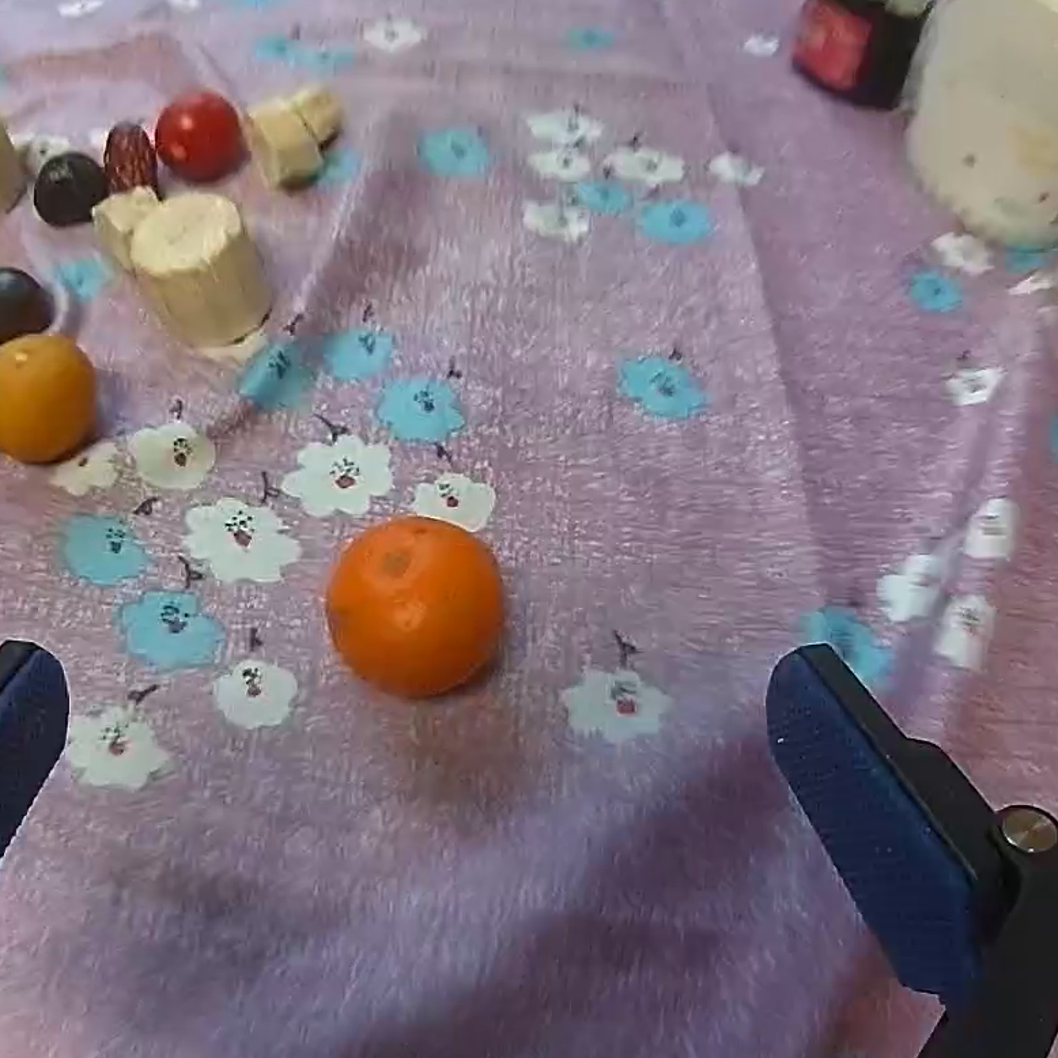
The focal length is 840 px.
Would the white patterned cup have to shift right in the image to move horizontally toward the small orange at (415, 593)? no
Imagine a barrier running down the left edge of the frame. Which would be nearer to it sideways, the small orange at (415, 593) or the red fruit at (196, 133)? the red fruit
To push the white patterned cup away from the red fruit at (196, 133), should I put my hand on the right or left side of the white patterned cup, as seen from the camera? left
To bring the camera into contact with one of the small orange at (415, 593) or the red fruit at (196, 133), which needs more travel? the red fruit
